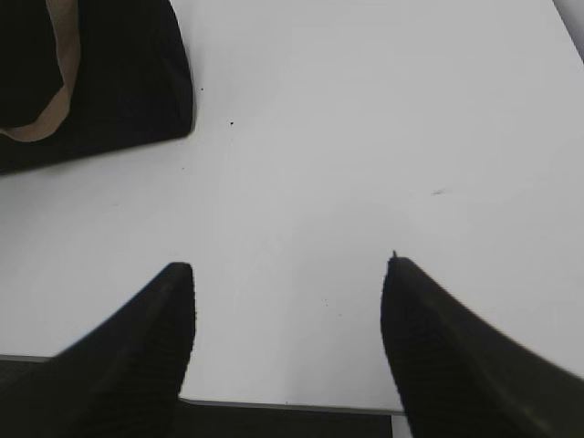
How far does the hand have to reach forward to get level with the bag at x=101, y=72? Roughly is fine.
The approach depth from the fingertips to the bag at x=101, y=72 is about 319 millimeters.

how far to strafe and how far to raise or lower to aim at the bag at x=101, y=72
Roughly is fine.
The end effector points straight at the bag at x=101, y=72 after shifting 161 millimeters to the left and 12 millimeters up.

